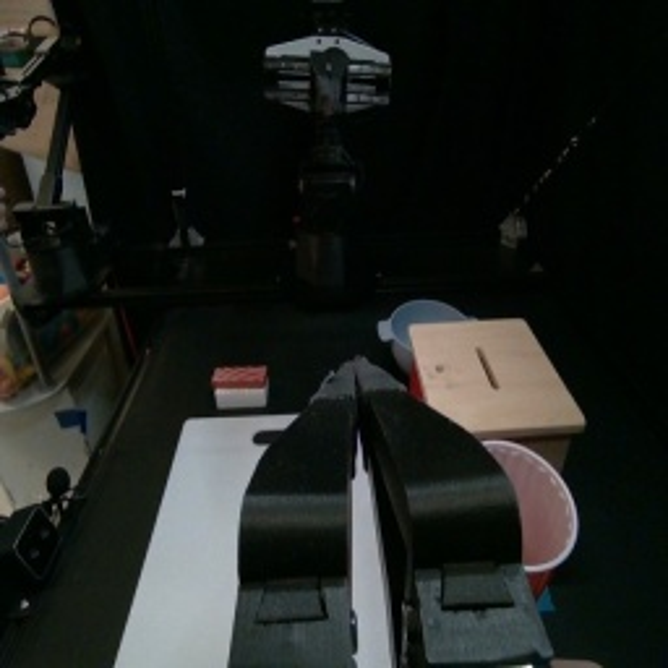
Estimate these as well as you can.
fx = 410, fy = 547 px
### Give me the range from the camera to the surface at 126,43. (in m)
0.751 meters.

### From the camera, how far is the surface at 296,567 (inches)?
2.8 inches.

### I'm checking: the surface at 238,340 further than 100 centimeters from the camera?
No.

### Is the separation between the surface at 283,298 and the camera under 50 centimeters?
No.

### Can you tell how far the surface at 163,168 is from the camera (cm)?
84.9 centimeters.

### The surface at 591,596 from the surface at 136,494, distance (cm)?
49.7 centimeters.

